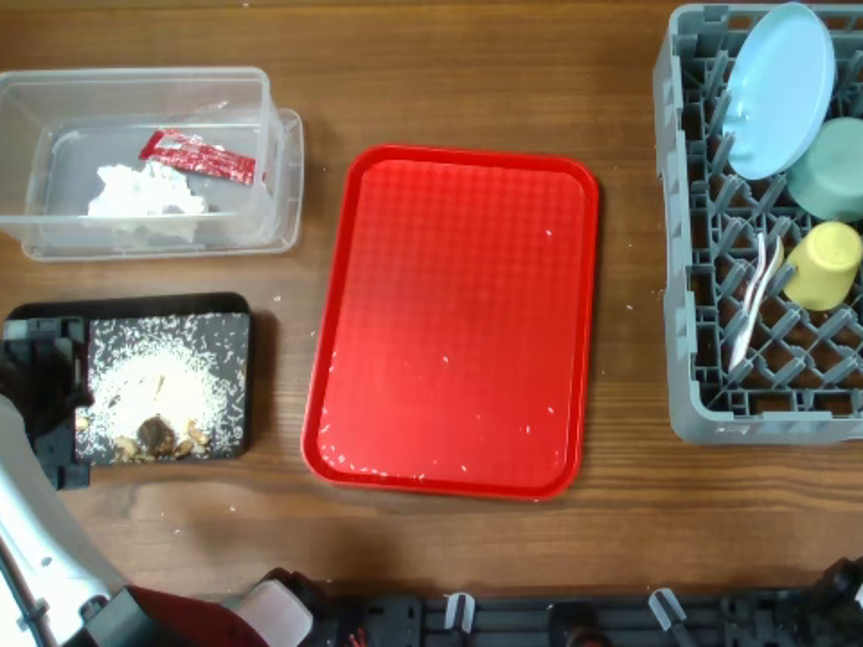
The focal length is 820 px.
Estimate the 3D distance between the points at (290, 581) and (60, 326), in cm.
28.7
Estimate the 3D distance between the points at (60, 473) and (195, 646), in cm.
33.6
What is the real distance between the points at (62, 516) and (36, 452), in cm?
23.0
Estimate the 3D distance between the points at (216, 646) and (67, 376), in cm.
33.5
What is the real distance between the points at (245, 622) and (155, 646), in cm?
9.6
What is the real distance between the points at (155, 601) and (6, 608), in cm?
7.1
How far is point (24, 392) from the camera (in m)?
0.57
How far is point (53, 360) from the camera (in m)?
0.65
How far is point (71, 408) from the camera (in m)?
0.65
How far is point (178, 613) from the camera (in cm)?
41.6
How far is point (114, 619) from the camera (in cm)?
38.9
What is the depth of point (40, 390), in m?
0.61
